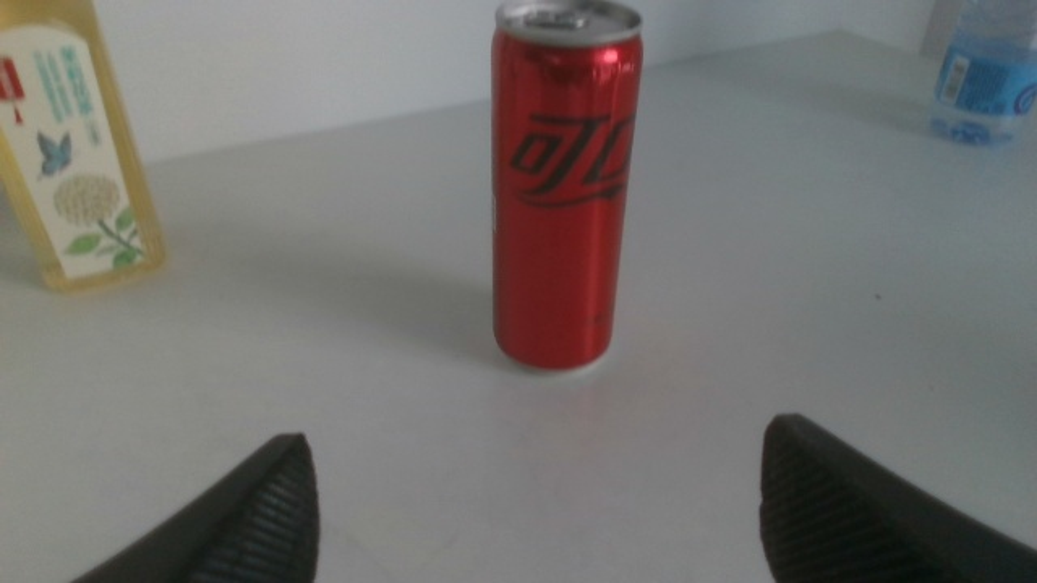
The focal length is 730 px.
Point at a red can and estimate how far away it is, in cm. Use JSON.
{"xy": [567, 41], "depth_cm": 24.4}
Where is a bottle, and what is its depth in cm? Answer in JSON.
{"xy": [70, 162], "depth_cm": 35.4}
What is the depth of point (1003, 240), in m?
0.442
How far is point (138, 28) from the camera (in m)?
0.468
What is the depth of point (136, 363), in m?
0.338
